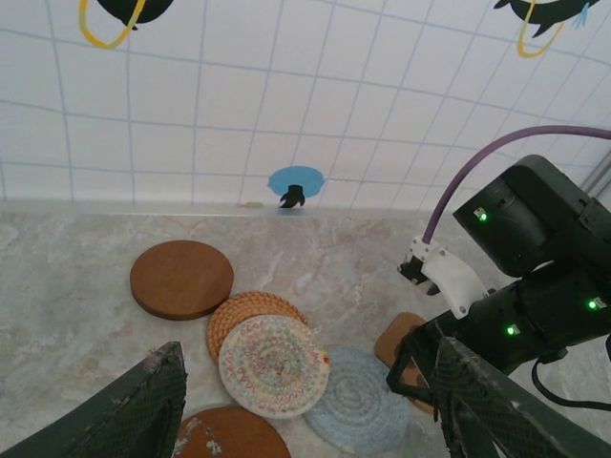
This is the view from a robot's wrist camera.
- camera-to-brown wooden disc seen at <181, 279> distance: 40.6 centimeters.
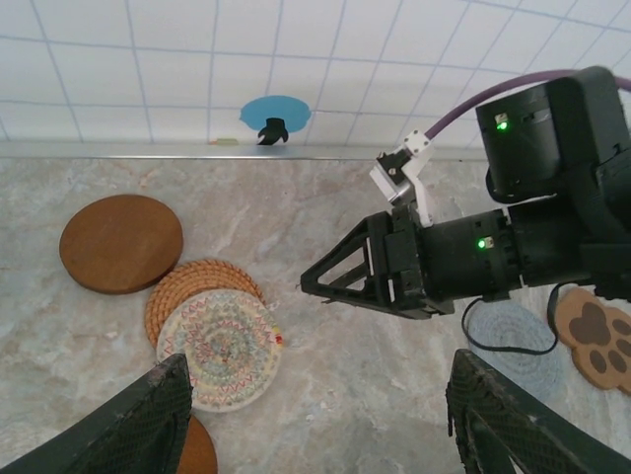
- camera-to-spot at <261, 192> distance: 45.5 centimeters.
